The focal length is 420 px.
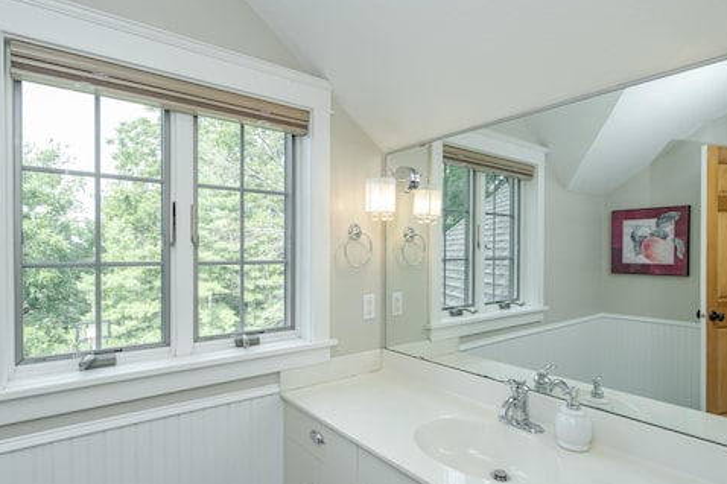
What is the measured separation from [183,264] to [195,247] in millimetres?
81

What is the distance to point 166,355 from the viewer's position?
156cm

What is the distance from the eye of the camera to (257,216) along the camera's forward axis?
181 cm

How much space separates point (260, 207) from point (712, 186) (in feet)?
5.13

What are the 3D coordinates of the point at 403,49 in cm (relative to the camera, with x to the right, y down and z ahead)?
(15, -70, 152)

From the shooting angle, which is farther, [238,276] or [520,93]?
[238,276]

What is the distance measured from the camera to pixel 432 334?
1941 mm

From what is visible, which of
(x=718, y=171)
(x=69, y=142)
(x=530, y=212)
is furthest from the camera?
(x=530, y=212)

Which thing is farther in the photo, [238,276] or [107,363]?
[238,276]

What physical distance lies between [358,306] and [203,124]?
3.50ft

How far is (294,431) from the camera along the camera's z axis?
66.7 inches

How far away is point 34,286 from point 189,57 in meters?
0.95

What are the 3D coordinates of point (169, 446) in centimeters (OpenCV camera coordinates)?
(-71, 75, 152)

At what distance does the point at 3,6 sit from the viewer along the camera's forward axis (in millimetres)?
1211

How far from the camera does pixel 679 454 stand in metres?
1.13

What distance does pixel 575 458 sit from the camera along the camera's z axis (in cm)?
122

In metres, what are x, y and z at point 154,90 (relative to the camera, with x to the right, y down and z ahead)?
(-0.74, -0.53, 1.47)

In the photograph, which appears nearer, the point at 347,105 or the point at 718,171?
the point at 718,171

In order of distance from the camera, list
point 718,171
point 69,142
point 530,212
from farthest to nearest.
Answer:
point 530,212
point 69,142
point 718,171

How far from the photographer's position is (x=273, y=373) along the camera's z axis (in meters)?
1.76

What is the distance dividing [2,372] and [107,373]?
10.8 inches

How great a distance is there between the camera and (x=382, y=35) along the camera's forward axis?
1516 millimetres

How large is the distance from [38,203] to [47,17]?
57 cm
